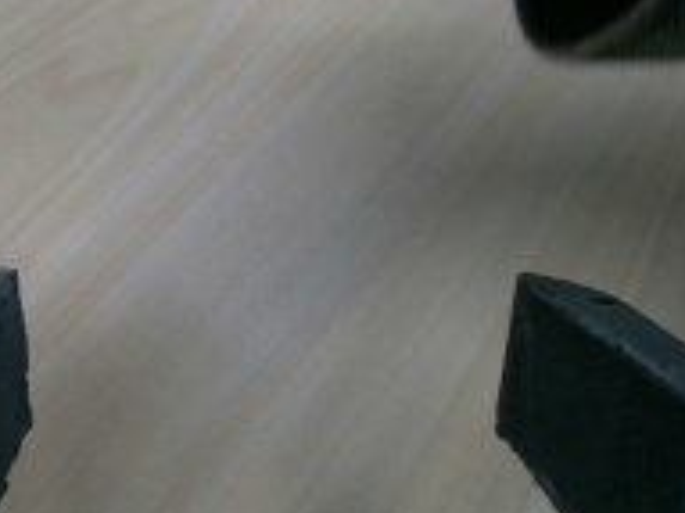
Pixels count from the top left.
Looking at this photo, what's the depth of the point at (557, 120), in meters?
approx. 0.242 m
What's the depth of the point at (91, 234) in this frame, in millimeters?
approx. 198 mm
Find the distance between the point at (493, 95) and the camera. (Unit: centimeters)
approx. 24.6 cm
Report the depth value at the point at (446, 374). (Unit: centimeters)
approx. 18.6 cm
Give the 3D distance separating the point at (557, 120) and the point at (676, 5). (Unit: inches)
approx. 4.3 in
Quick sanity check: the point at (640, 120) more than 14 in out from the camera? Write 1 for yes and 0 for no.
0
